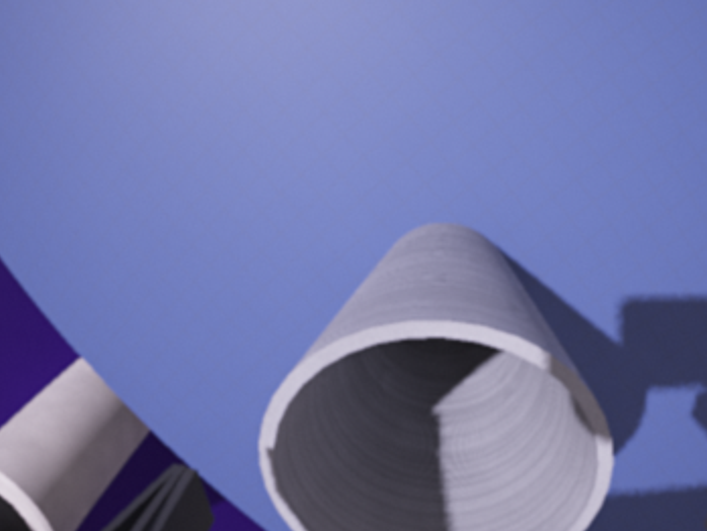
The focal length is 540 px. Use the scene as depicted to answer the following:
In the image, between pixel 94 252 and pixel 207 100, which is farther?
pixel 94 252

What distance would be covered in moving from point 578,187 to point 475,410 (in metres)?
0.09

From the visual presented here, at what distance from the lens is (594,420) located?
0.296 feet

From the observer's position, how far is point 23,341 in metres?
0.41

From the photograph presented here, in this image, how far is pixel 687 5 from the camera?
15.5cm

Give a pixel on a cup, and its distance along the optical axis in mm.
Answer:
(436,424), 165 mm

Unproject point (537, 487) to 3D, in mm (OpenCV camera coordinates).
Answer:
(44, 56, 120)

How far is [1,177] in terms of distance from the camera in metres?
0.23

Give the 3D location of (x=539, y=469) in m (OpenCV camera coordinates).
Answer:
(0.046, 0.052, 0.123)

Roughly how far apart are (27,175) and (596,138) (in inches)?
9.96

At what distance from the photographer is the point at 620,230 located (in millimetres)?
187

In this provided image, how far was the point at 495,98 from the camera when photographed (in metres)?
0.18

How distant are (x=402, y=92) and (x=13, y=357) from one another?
39.7 centimetres

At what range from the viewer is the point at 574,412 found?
0.11 metres

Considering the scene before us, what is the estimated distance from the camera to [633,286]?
193 mm

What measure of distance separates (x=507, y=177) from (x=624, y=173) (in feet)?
0.15
